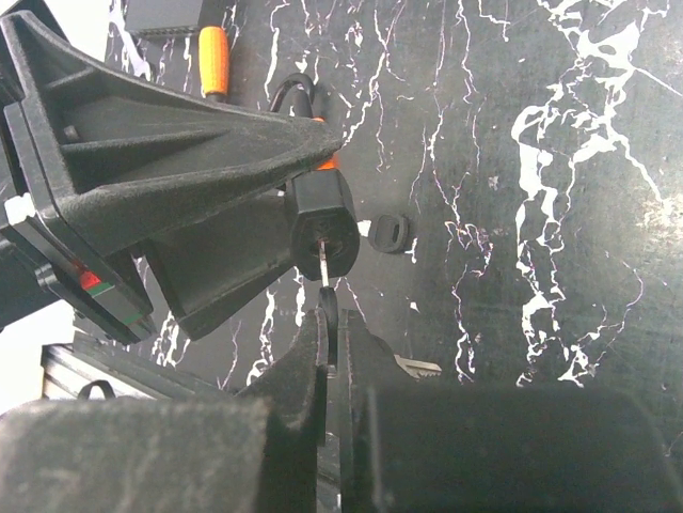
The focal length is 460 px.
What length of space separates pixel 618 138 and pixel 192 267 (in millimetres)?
207

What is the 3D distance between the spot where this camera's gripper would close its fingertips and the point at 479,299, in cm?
14.0

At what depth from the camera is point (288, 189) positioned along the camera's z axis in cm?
15.0

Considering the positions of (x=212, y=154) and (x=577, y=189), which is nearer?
(x=212, y=154)

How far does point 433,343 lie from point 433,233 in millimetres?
66

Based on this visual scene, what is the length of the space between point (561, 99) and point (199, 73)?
0.35 m

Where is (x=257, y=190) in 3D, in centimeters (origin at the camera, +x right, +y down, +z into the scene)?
(-2.6, -2.0, 14.2)

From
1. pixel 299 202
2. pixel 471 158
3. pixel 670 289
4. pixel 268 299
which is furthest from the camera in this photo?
pixel 268 299

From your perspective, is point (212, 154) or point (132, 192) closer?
point (132, 192)

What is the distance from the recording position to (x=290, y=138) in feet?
0.48

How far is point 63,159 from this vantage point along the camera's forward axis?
4.75 inches

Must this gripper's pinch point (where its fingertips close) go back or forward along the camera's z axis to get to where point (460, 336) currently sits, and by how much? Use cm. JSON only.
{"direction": "forward", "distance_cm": 11.6}

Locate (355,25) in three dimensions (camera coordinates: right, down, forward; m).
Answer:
(0.011, -0.169, 0.339)

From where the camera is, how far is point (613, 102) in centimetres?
22.7

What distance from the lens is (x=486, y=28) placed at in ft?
0.90

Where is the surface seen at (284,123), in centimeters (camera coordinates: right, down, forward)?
(-1.9, -4.3, 15.0)

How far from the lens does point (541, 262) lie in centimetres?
24.1

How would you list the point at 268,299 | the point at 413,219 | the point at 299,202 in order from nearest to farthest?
1. the point at 299,202
2. the point at 413,219
3. the point at 268,299

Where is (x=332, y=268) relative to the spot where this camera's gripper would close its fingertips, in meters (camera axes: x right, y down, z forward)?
(0.004, -0.015, 0.018)

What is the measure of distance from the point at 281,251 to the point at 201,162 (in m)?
0.05

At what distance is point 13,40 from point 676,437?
296 millimetres

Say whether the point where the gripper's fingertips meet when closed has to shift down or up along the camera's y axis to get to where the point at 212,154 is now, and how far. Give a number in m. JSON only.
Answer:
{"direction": "up", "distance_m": 0.051}

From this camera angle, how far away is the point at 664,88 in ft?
0.70

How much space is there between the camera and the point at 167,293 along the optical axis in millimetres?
177

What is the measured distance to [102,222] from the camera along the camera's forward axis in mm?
121

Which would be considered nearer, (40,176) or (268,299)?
(40,176)

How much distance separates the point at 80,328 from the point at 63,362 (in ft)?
0.22
